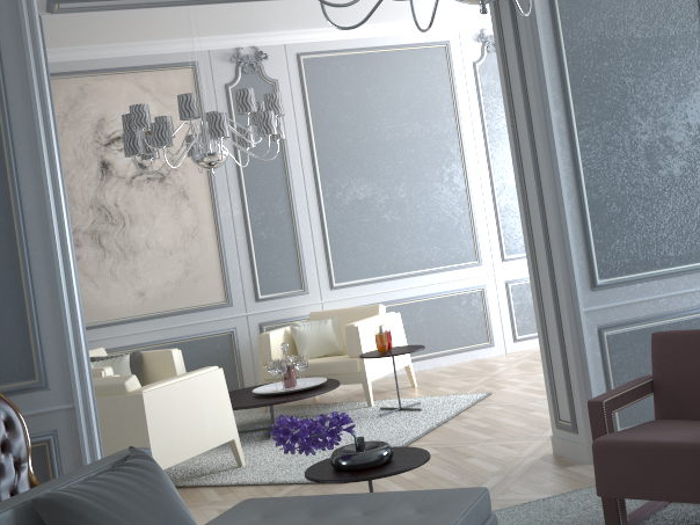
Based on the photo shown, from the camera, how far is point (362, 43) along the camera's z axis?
26.4 ft

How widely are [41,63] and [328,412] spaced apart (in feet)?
11.7

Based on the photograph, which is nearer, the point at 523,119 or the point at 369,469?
the point at 369,469

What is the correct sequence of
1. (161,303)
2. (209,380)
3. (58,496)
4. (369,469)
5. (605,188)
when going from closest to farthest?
(58,496)
(369,469)
(605,188)
(209,380)
(161,303)

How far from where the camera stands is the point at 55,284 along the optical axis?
3.82 metres

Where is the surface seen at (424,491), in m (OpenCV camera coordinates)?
(0.22, 0.66, 2.99)

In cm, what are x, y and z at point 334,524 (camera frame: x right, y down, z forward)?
(-4, 71, 281)

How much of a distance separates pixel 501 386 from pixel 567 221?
2576mm

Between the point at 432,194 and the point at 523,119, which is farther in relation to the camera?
the point at 432,194

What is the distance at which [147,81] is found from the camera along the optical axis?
24.7ft

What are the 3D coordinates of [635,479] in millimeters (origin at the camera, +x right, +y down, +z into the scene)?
(899, 681, 3239)

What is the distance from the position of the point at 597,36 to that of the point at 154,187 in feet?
13.0

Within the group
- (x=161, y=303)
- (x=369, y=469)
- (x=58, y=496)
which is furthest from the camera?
(x=161, y=303)

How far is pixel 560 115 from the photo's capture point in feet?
14.6

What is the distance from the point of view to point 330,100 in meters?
7.95

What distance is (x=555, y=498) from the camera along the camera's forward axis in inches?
157

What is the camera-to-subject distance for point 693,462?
3105mm

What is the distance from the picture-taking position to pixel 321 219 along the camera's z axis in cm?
790

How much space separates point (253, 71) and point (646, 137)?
3.91 metres

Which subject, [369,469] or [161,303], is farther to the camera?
[161,303]

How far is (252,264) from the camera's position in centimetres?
774

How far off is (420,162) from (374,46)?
38.8 inches

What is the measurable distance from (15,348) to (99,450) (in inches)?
19.2
